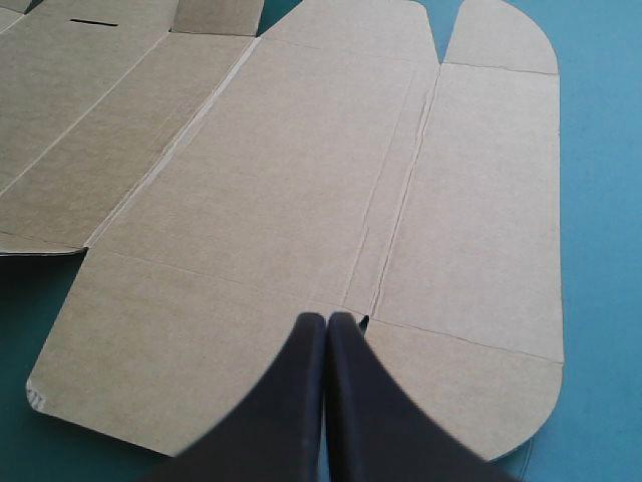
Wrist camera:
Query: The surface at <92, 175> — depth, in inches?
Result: 14.3 in
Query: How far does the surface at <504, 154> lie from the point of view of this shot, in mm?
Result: 367 mm
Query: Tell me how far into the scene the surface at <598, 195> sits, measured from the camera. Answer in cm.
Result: 33.3 cm
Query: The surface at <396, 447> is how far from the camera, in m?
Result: 0.067 m
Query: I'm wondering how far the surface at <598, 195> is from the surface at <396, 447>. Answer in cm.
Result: 32.2 cm
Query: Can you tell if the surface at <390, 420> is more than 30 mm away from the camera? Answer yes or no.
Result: yes
